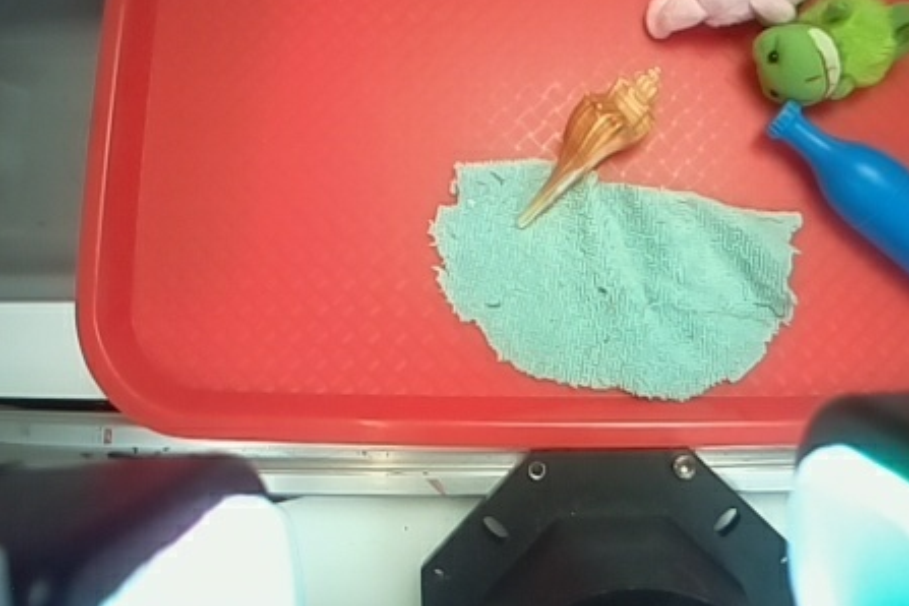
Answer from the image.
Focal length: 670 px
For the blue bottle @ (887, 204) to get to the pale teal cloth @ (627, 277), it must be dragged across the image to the left.
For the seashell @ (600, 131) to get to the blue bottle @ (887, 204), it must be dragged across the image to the right.
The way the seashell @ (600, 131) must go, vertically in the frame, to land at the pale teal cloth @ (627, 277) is down.
